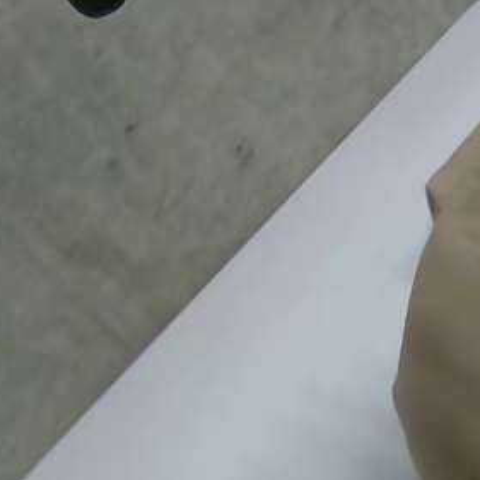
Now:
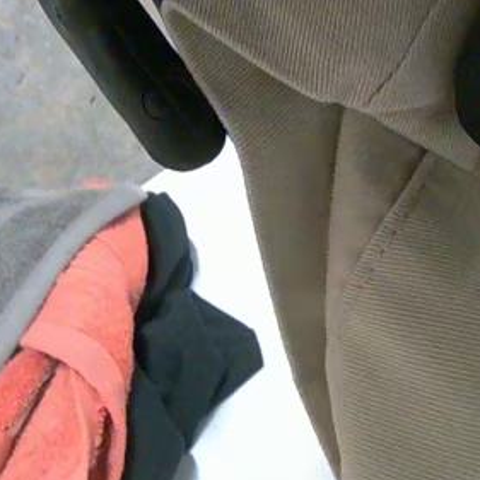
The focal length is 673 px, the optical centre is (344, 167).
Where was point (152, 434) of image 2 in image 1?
out of view
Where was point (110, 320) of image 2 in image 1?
out of view
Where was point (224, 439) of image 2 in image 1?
out of view
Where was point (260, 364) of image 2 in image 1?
out of view
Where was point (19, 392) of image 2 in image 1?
out of view
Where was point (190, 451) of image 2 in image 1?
out of view
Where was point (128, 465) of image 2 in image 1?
out of view
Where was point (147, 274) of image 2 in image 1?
out of view
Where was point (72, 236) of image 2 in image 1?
out of view
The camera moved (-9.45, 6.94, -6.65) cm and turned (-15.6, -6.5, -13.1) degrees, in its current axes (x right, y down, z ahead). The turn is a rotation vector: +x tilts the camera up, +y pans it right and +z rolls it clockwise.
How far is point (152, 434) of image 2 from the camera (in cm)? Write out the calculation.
In image 1: out of view, so can't triangulate
Depth ~ 30.7 cm
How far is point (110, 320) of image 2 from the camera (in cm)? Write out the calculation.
In image 1: out of view, so can't triangulate
Depth ~ 32.7 cm
